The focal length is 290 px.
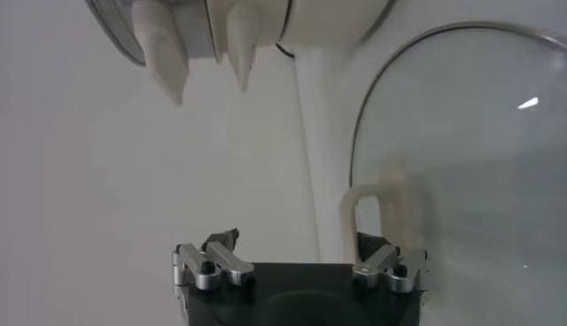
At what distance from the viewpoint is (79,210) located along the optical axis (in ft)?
1.630

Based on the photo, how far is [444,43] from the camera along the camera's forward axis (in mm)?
180

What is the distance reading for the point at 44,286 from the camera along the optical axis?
0.484m

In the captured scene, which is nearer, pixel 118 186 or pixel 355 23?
pixel 355 23

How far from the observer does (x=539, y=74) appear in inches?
5.10

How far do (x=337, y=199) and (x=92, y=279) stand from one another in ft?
1.436

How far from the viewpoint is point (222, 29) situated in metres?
0.203

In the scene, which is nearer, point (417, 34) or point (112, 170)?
point (417, 34)

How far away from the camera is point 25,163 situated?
48.9 cm

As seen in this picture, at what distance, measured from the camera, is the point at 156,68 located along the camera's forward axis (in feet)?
0.646

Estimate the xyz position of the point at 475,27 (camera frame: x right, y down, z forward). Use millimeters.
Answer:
(104, -74, 157)

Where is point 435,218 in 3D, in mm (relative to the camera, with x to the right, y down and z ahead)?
(109, 39, 210)

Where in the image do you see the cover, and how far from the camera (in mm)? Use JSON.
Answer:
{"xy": [461, 168], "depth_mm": 180}

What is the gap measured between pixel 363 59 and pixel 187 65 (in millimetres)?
166

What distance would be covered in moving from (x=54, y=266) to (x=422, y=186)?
58.2cm

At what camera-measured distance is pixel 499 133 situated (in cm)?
15.2

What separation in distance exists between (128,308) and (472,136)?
56.8 cm

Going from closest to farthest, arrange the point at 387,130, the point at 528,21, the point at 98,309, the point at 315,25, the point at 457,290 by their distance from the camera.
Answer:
1. the point at 528,21
2. the point at 457,290
3. the point at 315,25
4. the point at 387,130
5. the point at 98,309
